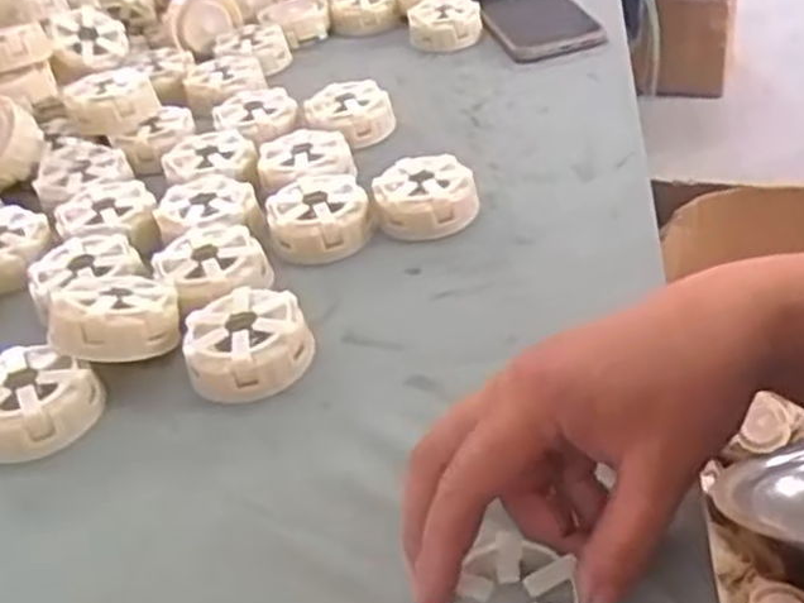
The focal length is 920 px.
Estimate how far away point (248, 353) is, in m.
0.45
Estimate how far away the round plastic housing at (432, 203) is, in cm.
56.4
